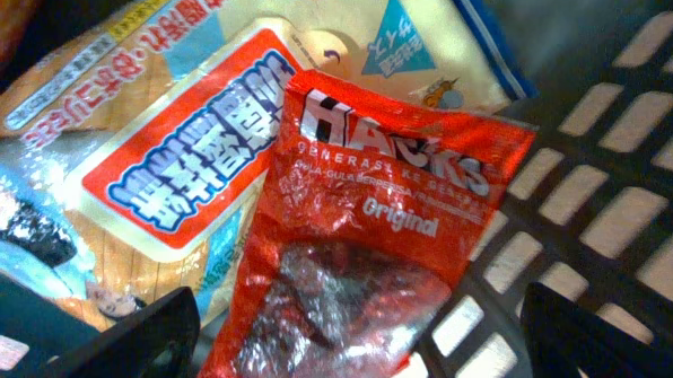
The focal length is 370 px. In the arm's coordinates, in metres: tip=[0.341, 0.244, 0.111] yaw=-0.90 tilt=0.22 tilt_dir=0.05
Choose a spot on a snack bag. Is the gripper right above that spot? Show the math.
Snack bag: at (390, 175)
Where the gripper would land: (344, 233)
Gap right in the image ≈ 0.017 m
Gap up in the image ≈ 0.023 m
Image right, in the arm's axes = (cos(yaw), sin(yaw)) = (cos(-0.90), sin(-0.90)) = (0.622, -0.783)
Image up, in the arm's axes = (-sin(yaw), cos(yaw)) = (0.783, 0.622)
Move = gap right * image right + gap up * image up = 0.017 * (0.622, -0.783) + 0.023 * (0.783, 0.622) = (0.029, 0.001) m
Target = tip + move = (0.341, 0.244) + (0.029, 0.001) = (0.370, 0.245) m
Distance to move = sqrt(0.029^2 + 0.001^2) = 0.029 m
Lined up (within 0.02 m)? 0.029 >= 0.02, so no
